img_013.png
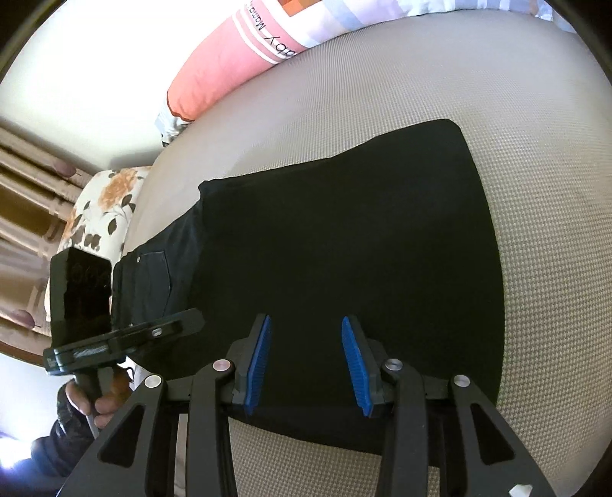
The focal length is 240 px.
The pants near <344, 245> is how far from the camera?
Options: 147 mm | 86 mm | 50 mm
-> 147 mm
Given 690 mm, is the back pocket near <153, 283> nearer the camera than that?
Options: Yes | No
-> Yes
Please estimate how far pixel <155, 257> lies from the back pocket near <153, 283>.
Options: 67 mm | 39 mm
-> 39 mm
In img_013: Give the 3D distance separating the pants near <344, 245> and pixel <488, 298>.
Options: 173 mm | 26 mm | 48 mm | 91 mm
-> 91 mm
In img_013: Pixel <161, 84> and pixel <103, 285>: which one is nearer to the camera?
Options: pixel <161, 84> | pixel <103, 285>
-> pixel <103, 285>
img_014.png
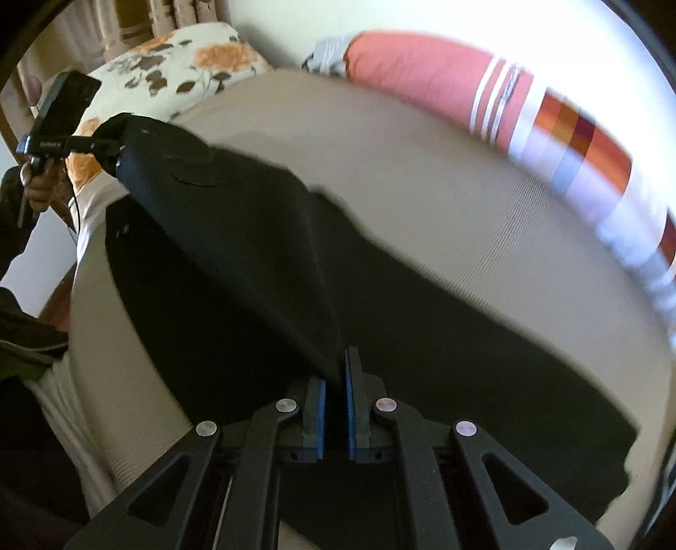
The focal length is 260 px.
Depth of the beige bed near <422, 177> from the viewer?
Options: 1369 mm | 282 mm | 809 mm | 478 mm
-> 282 mm
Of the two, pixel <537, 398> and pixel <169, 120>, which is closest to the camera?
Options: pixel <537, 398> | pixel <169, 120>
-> pixel <537, 398>
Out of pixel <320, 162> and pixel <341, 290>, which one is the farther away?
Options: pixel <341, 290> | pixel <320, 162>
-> pixel <320, 162>
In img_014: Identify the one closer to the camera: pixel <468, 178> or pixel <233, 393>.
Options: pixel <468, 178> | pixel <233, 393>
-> pixel <233, 393>
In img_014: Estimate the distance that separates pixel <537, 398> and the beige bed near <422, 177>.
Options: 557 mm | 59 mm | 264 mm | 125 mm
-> 264 mm
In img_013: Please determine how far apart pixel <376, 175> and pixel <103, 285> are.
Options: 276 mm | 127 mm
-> 276 mm
